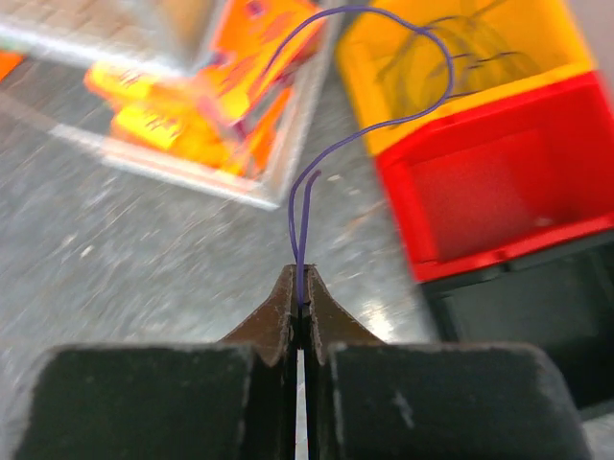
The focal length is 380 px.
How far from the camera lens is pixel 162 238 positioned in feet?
1.247

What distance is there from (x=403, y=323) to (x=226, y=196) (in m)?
0.212

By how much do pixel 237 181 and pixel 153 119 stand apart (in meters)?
0.108

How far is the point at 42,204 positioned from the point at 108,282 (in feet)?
0.379

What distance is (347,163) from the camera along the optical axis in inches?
14.83

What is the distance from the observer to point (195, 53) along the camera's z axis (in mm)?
133

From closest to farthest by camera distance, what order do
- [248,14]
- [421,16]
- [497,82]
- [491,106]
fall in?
[248,14], [491,106], [421,16], [497,82]

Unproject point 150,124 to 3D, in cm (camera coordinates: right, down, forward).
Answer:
(-14.0, -9.6, 33.6)

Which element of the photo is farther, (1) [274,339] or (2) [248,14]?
(2) [248,14]

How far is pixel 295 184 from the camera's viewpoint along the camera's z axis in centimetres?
37.5

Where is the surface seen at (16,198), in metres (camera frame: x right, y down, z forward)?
(-0.311, -0.034, 0.399)

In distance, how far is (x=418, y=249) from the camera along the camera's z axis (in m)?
0.323

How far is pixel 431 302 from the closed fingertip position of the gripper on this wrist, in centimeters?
21.3

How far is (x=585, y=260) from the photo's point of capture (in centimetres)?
34.4

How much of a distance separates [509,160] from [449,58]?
0.120 metres

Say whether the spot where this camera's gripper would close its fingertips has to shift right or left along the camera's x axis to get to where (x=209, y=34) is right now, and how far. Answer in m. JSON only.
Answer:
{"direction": "left", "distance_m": 0.034}

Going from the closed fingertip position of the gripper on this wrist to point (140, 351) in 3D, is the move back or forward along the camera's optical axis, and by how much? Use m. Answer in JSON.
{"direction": "back", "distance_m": 0.116}

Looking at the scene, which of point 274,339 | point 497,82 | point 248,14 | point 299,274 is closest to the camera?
point 274,339

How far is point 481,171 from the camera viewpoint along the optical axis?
0.363 m

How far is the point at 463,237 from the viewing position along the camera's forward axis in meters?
0.356

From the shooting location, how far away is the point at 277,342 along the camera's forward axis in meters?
0.078

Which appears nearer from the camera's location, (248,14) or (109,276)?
(248,14)

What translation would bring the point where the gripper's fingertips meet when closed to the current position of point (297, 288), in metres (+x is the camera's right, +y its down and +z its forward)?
(0.000, 0.000, -0.031)

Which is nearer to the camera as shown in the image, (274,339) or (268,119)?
(274,339)

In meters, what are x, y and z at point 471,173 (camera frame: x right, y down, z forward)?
(0.162, -0.055, 0.364)

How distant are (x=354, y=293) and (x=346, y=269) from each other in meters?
0.024

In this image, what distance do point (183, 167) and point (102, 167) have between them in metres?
0.142
